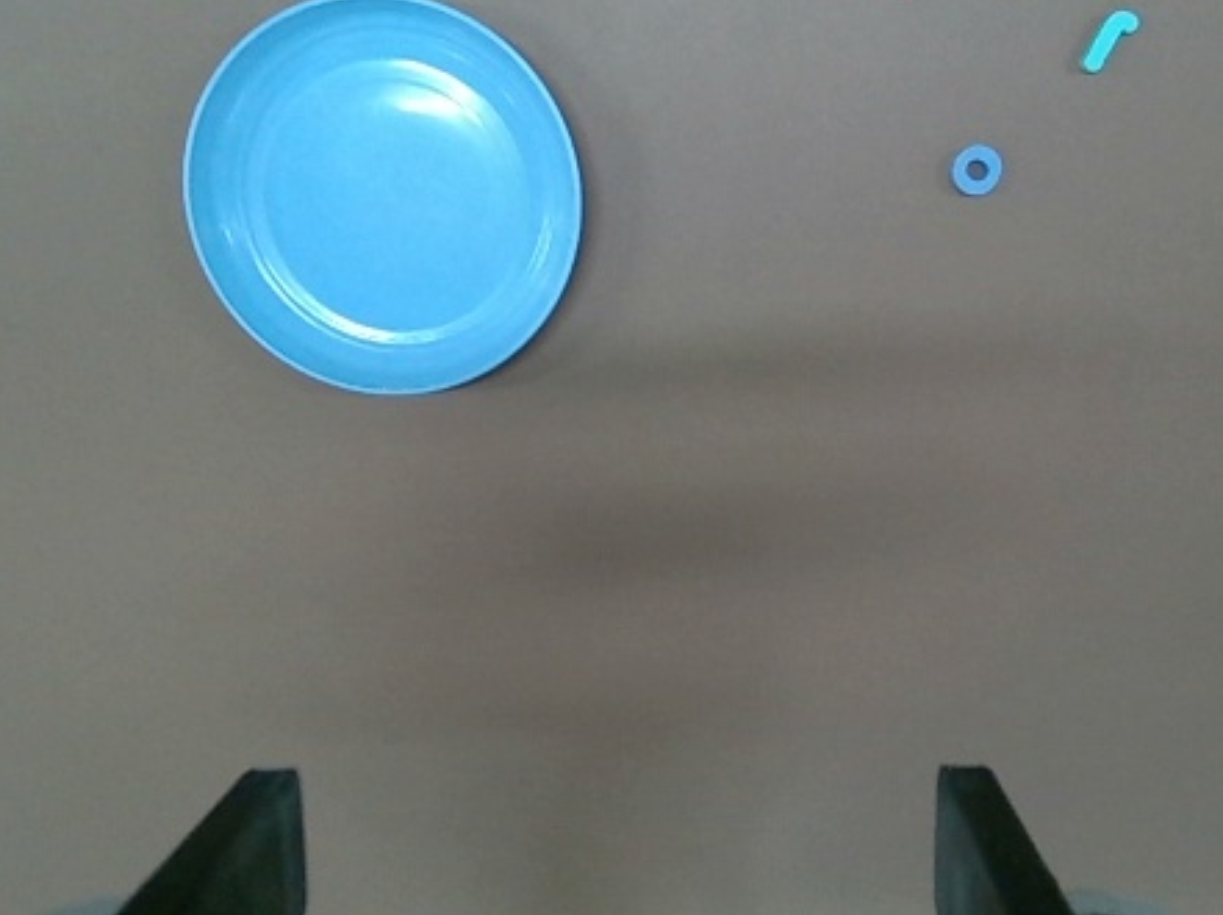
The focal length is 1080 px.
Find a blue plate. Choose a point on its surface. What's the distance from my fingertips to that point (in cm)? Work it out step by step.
Where the fingertips would meet: pixel (623, 790), depth ≈ 16.4 cm
Blue plate: pixel (384, 192), depth ≈ 54.8 cm
Forward = object depth - fingertip depth = 54.8 - 16.4 = 38.4 cm
Right of the fingertips ≈ -14.6 cm
Down from the fingertips ≈ -16.0 cm
Total distance = sqrt(forward^2 + right^2 + down^2) = sqrt(38.4^2 + (-14.6)^2 + (-16.0)^2) = 44.1 cm
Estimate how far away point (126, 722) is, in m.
0.63
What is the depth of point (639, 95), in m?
0.54
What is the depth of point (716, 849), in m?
0.64
